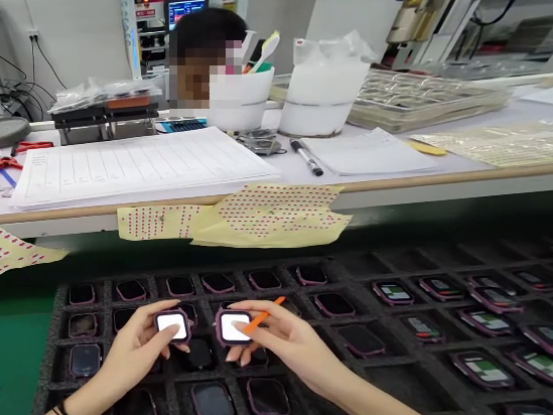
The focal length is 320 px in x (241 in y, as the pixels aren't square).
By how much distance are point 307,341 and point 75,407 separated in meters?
0.23

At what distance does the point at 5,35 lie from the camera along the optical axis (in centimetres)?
205.9

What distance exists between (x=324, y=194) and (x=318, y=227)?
0.212ft

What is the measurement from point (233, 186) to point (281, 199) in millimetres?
61

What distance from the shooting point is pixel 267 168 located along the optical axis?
416 millimetres

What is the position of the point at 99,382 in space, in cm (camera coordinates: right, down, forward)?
(-15.1, 21.9, 24.4)

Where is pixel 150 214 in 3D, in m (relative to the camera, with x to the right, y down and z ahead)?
(-0.129, 0.006, 0.335)

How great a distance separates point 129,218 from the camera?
0.33 meters

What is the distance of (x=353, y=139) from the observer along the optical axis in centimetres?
53.2

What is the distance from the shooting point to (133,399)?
327 millimetres

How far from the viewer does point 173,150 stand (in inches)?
17.51

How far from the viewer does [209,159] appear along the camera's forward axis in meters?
0.43

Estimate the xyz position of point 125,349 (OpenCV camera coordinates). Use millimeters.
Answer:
(-137, 186, 274)

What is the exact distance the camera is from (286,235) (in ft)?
1.45

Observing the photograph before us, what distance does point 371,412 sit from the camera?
1.002ft
